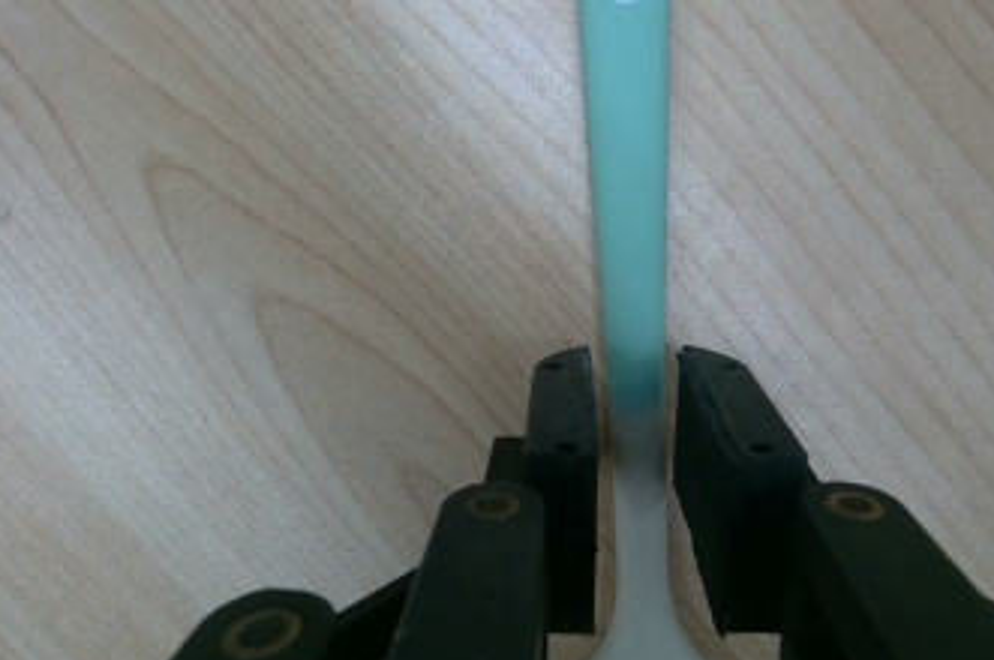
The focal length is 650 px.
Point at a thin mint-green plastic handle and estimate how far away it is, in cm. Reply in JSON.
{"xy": [638, 148], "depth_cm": 10.6}
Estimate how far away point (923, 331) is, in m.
0.113
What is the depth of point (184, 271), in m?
0.112
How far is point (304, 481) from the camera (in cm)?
11.6
